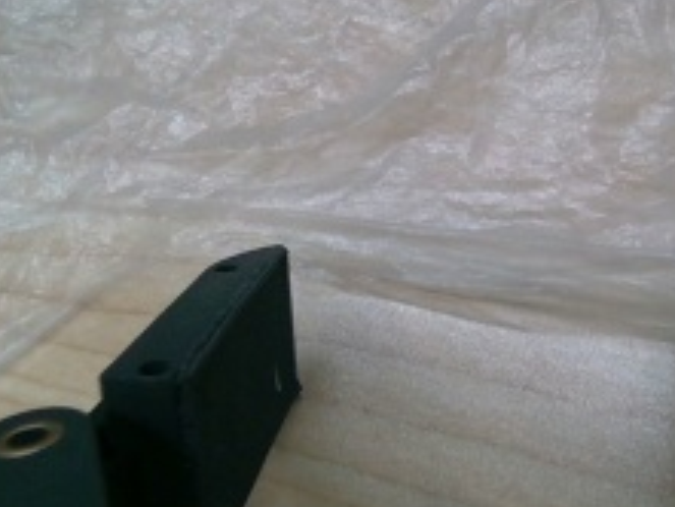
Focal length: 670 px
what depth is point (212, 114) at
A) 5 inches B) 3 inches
A
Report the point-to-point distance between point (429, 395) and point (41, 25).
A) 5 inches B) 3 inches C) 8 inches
A
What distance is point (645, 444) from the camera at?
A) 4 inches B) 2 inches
A
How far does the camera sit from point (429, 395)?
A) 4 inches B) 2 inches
A
